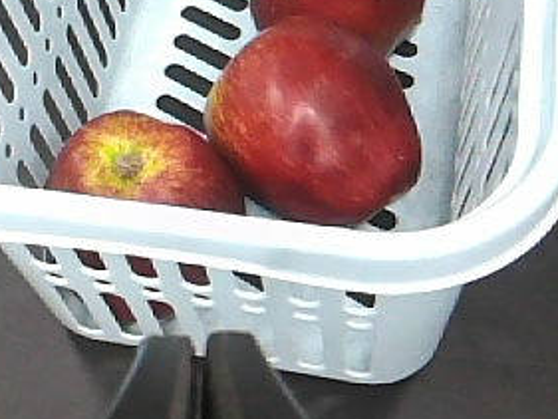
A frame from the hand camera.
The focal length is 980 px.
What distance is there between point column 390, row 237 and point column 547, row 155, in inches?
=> 1.8 in
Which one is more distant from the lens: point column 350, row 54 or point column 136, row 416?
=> point column 350, row 54
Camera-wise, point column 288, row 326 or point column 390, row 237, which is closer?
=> point column 390, row 237
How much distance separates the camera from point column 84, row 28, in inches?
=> 15.6 in
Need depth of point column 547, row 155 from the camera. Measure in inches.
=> 9.7 in
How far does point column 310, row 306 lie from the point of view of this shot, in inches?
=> 11.7 in
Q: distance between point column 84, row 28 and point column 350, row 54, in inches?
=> 4.5 in
